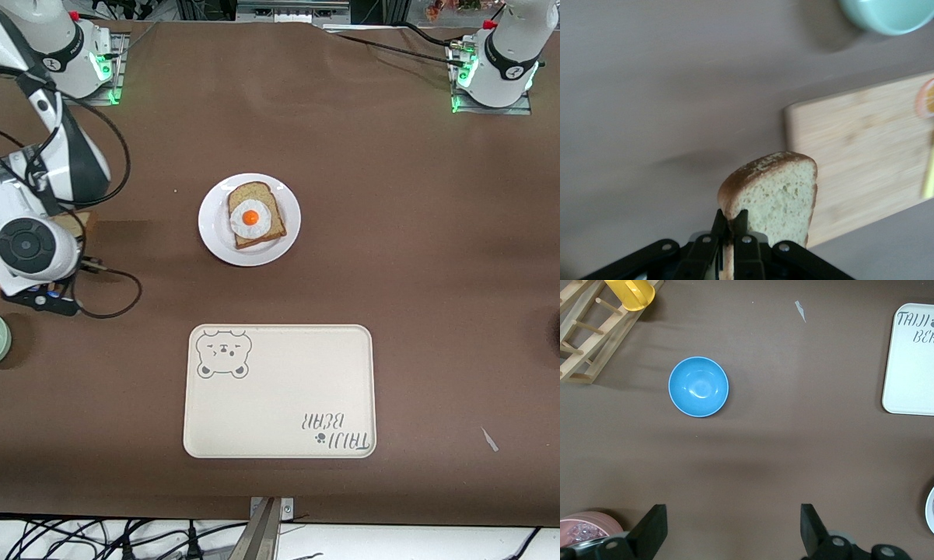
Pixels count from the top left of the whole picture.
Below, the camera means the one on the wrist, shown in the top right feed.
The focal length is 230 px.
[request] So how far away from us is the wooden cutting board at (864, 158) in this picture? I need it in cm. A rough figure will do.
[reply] approx. 33 centimeters
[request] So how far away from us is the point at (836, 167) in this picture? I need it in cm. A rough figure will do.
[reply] approx. 32 centimeters
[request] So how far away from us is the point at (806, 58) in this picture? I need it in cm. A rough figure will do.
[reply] approx. 26 centimeters
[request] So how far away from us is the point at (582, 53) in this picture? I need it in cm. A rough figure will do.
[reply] approx. 20 centimeters
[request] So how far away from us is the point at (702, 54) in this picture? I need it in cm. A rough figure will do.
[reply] approx. 23 centimeters
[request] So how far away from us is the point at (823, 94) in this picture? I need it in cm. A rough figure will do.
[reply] approx. 29 centimeters
